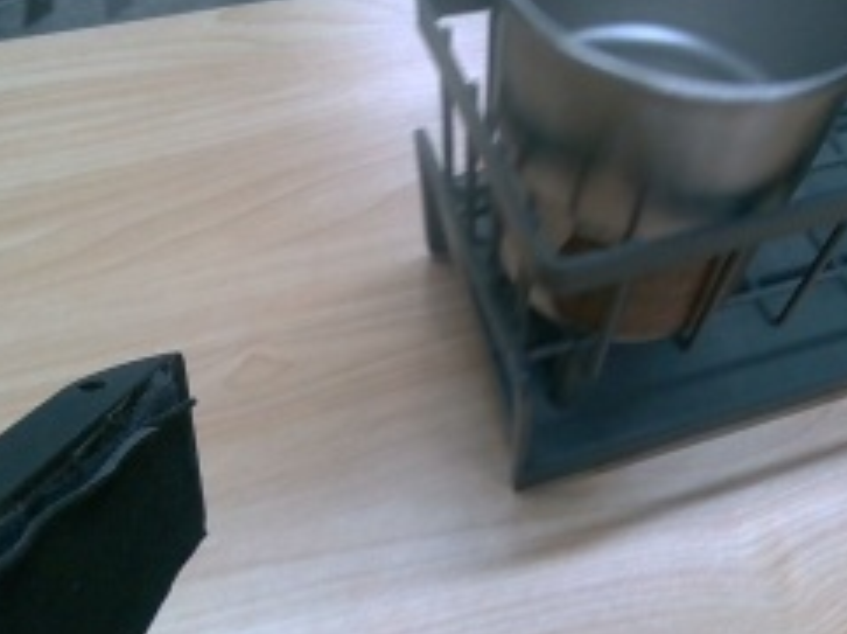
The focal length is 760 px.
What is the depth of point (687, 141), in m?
0.131
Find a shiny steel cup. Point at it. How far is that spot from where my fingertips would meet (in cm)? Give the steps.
Where the fingertips would meet: at (561, 381), depth ≈ 11.2 cm
Shiny steel cup: at (687, 54), depth ≈ 18.4 cm
Ahead = object depth − fingertip depth = 18.4 − 11.2 = 7.2 cm
Right of the fingertips ≈ 3.7 cm
Down from the fingertips ≈ -7.8 cm
Straight-line distance = √(ahead² + right² + down²) = √(7.2² + 3.7² + (-7.8)²) = 11.2 cm
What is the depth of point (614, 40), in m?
0.183
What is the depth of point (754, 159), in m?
0.136
